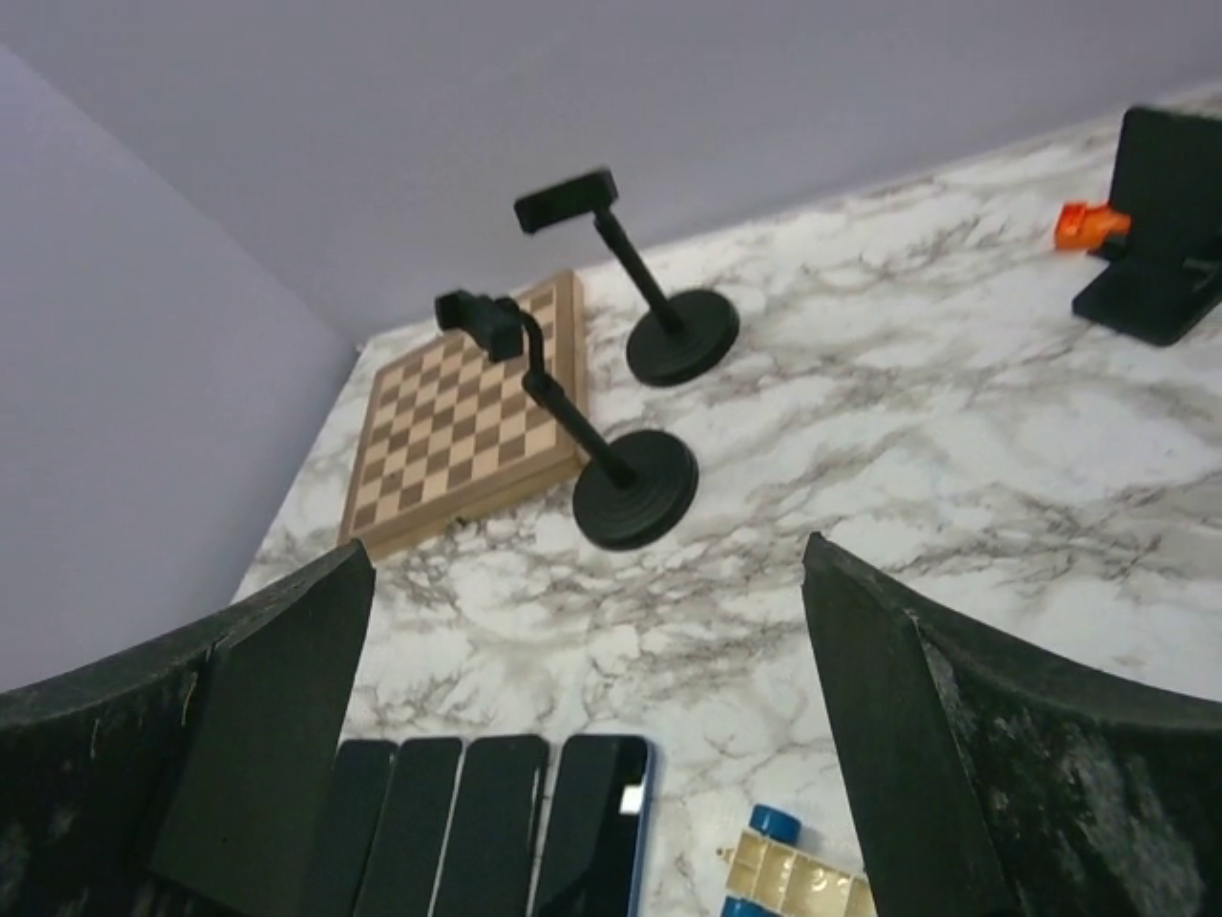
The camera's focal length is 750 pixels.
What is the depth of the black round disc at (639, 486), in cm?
60.4
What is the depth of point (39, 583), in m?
0.739
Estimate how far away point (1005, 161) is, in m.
0.627
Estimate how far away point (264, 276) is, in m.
0.991
